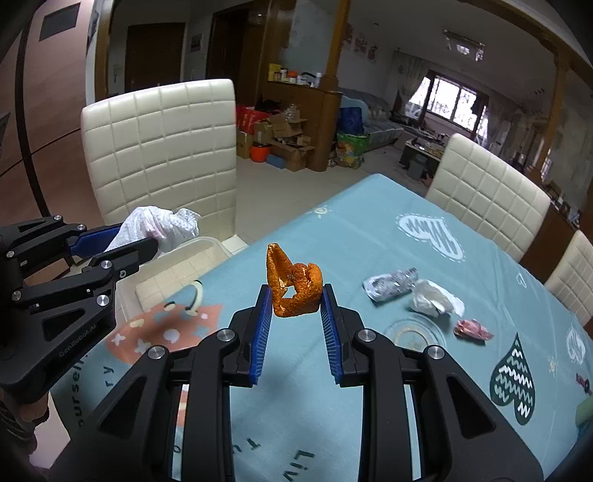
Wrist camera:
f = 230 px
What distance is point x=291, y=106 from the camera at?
204 cm
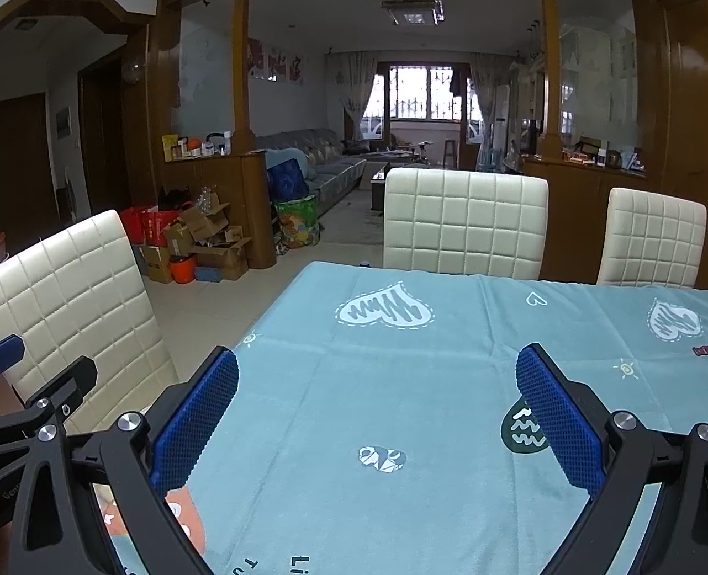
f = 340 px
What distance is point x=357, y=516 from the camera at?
27 cm
